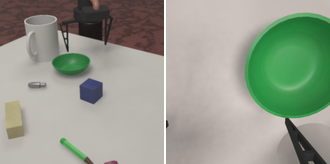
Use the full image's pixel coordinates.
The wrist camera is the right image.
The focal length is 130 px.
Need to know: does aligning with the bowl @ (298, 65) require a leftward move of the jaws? No
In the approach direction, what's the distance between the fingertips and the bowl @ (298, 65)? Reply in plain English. The bowl @ (298, 65) is 1.2 inches ahead.
